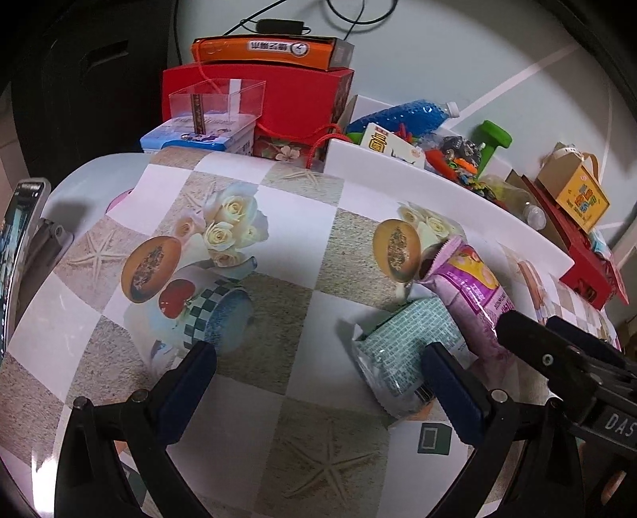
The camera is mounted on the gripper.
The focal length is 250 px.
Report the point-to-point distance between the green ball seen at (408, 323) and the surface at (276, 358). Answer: No green ball in this image.
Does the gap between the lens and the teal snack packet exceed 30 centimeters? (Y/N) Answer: N.
